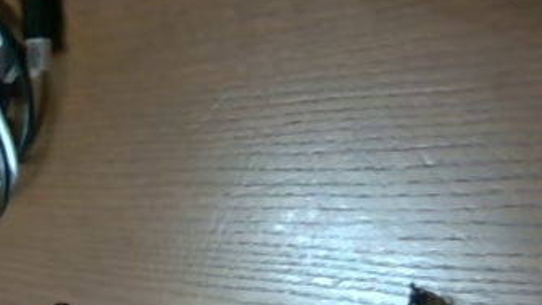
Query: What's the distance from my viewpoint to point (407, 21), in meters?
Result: 0.172 meters
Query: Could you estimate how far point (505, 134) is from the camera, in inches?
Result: 6.8 inches
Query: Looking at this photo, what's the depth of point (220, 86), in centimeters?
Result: 19.7 centimeters
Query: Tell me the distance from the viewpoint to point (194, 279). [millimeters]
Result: 225 millimeters
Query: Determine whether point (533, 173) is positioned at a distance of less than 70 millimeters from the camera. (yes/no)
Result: No
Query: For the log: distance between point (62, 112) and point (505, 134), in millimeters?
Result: 174 millimeters
